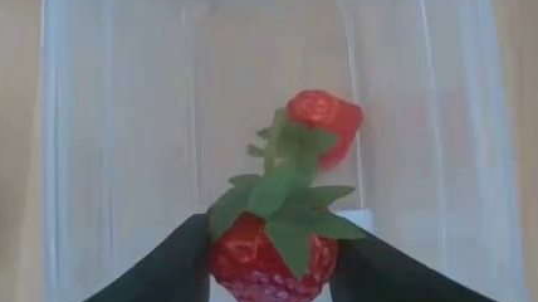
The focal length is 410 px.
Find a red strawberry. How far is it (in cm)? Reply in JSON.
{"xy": [250, 271], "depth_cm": 8.9}
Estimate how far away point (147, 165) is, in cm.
19.9
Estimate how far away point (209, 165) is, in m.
0.193
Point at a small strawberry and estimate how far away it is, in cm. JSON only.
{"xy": [262, 249], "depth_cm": 8.8}
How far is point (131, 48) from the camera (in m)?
0.209
